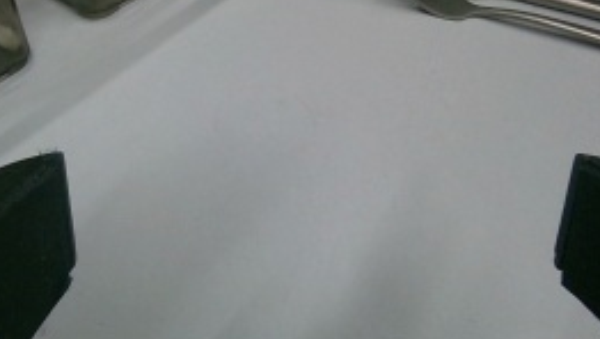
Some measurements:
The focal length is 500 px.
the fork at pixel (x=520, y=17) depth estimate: 25.2 cm
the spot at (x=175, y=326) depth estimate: 14.4 cm
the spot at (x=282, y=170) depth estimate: 18.1 cm
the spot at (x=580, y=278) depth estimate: 8.5 cm
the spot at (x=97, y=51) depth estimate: 20.3 cm
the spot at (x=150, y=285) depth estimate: 15.0 cm
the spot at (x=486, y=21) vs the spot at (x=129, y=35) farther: The spot at (x=486, y=21)
